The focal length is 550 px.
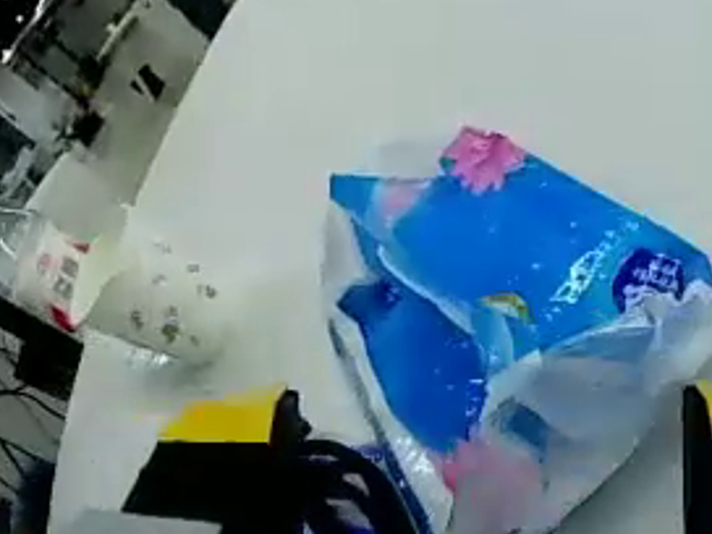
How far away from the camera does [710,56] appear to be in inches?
6.00

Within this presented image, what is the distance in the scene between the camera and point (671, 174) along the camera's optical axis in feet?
0.492

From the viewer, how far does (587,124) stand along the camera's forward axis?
184 millimetres

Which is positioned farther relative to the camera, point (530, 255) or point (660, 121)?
point (660, 121)

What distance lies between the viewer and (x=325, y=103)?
1.136ft

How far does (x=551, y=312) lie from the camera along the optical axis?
4.83 inches

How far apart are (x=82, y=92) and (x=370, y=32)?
18.911 feet

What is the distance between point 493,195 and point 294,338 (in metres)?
0.137

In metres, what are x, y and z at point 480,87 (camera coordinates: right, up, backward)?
(0.056, 0.081, -0.238)

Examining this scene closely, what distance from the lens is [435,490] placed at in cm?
14.6

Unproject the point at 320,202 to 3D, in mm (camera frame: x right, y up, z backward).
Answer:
(-19, 33, -294)

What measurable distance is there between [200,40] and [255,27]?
3641 mm

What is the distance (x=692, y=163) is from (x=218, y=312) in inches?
9.36

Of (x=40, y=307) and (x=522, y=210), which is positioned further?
(x=40, y=307)

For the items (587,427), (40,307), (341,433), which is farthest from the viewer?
(40,307)

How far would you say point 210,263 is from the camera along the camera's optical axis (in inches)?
14.33

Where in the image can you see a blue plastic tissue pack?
(516, 315)

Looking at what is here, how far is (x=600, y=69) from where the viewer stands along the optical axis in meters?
0.189
